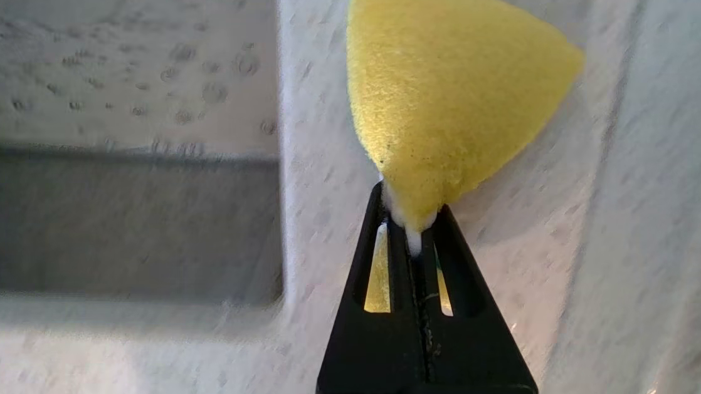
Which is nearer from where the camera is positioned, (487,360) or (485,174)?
(487,360)

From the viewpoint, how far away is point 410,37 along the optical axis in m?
0.11

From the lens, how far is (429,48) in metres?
0.11

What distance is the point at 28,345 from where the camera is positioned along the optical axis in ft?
0.50

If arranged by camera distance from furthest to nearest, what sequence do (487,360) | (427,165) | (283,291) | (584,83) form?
(283,291)
(584,83)
(427,165)
(487,360)

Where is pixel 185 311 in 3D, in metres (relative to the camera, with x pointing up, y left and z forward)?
(-0.044, 0.063, 0.155)

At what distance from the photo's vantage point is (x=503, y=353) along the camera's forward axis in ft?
0.23

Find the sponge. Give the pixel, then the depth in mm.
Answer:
[448,88], 107 mm

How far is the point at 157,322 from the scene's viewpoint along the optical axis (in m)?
0.15

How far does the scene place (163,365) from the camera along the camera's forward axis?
0.512 ft

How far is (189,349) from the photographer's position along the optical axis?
0.15 meters

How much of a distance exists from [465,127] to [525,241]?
0.198 ft

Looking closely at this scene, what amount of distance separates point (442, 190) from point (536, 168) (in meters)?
0.05

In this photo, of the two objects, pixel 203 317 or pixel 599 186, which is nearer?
pixel 599 186

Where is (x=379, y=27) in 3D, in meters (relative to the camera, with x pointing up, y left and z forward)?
(0.045, -0.008, 0.109)

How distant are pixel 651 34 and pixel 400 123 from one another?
0.08 m

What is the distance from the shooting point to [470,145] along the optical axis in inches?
4.24
